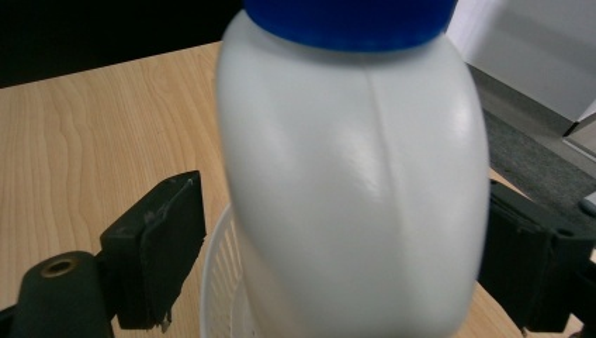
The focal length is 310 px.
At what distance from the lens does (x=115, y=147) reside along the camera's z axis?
1.080ft

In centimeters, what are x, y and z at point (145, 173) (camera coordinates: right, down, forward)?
(-15.2, 0.5, 30.4)

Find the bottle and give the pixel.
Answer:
(352, 190)

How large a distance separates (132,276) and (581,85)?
1.621 metres

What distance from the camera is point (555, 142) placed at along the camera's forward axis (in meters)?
1.249

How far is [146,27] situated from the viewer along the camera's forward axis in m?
0.941

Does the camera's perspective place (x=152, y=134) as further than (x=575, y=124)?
No

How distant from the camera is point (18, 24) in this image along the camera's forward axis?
0.896m

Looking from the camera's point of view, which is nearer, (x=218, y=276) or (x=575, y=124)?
(x=218, y=276)

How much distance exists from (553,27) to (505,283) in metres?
1.545

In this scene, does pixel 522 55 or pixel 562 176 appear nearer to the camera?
pixel 562 176

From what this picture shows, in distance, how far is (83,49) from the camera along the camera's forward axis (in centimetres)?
103.3

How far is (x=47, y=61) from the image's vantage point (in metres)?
0.987

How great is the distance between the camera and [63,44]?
3.241ft

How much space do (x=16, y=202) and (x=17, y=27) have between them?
3.112 feet

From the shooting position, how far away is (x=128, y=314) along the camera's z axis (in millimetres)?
64

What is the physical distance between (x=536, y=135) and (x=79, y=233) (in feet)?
5.166

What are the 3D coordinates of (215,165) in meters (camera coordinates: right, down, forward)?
(-0.083, -0.003, 0.312)
